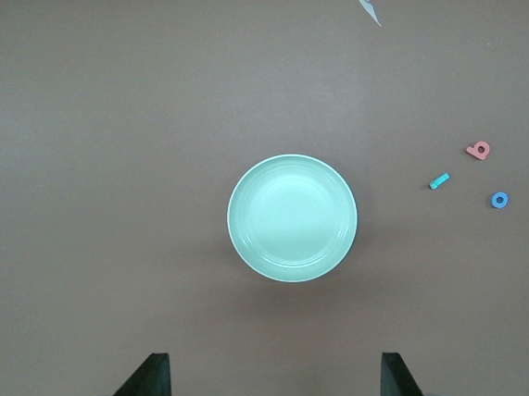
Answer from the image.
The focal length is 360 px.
- fingers-to-green plate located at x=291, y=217 vertical offset, gripper frame (millimetres): 40 up
- the green plate forward offset from the gripper tips along the gripper's pointing direction (millimetres): 405
